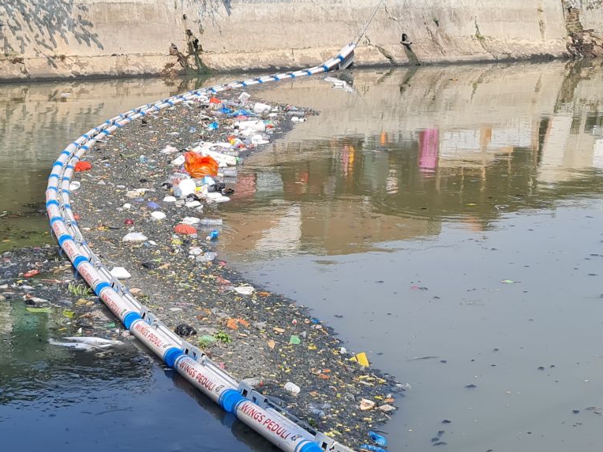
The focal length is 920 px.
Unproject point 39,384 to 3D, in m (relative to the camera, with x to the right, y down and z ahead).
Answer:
(-1.46, 0.88, 5.06)

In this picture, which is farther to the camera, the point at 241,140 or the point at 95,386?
the point at 241,140

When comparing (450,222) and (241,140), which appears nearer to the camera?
(450,222)

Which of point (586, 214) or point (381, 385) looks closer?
point (381, 385)

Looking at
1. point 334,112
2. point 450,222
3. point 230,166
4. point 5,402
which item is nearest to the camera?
point 5,402

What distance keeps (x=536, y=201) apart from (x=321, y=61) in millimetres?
13152

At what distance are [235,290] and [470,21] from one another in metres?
20.0

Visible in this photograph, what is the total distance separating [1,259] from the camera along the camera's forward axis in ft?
22.9

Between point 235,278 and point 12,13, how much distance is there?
43.6 feet

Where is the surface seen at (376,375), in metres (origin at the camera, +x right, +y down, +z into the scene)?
(0.43, 0.86, 5.32)

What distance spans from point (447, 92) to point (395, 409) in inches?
569

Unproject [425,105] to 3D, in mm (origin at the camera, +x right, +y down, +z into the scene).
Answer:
(2225, -2184, 16856)

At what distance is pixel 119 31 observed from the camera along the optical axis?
63.6 ft

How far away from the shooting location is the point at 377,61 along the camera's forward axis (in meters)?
22.9

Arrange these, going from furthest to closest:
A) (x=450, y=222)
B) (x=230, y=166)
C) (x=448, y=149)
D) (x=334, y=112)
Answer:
1. (x=334, y=112)
2. (x=448, y=149)
3. (x=230, y=166)
4. (x=450, y=222)

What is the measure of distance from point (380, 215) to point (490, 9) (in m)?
18.0

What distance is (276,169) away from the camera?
10.7 metres

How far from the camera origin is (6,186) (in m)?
9.57

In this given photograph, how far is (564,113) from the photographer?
632 inches

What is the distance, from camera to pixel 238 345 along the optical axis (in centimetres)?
549

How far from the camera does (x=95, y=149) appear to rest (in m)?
10.9

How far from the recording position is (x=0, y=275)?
21.9 ft

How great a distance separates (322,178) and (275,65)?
37.6ft
